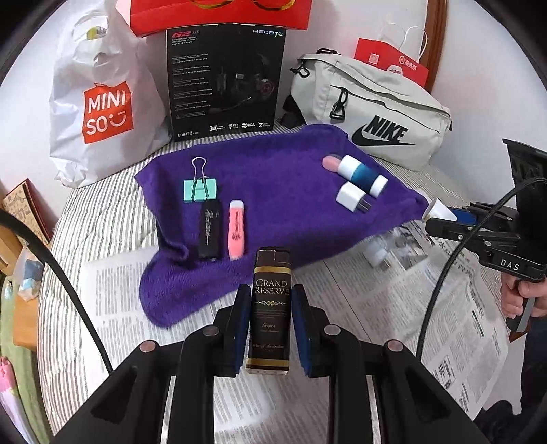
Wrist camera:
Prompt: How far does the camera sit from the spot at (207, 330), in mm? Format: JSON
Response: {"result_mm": 77}

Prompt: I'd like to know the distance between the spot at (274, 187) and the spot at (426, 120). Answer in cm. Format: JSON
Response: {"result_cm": 37.9}

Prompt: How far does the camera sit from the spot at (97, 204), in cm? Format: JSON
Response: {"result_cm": 23.6}

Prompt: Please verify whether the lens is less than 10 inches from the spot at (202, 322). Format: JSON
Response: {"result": true}

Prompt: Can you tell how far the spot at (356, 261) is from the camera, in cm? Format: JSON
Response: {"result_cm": 21.9}

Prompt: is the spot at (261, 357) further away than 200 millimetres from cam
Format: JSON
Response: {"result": false}

